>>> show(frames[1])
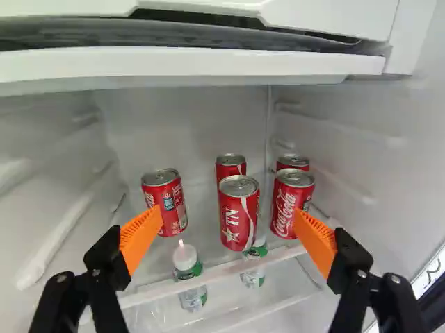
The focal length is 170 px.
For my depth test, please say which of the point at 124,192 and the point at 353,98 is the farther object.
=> The point at 124,192.
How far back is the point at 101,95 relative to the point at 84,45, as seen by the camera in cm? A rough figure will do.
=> Just about 21 cm.
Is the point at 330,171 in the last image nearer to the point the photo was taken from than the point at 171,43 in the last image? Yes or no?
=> No
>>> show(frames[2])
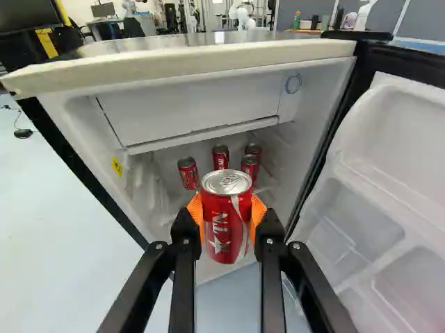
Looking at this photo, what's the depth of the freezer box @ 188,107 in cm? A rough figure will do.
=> The camera is 30 cm from the freezer box @ 188,107.
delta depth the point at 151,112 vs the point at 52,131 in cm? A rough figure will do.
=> 9 cm farther.
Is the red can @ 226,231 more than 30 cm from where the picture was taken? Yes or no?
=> No
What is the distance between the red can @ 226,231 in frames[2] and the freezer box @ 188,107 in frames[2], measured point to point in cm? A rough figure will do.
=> Around 23 cm, point to point.
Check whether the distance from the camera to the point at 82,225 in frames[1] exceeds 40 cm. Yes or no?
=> No
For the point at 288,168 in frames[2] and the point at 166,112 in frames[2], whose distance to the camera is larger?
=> The point at 288,168 in frames[2] sits farther back.
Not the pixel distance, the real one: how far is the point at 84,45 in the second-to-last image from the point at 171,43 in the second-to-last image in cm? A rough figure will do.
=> That's roughly 5 cm.
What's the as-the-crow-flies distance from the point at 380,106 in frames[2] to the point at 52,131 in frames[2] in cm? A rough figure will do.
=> It's about 43 cm.
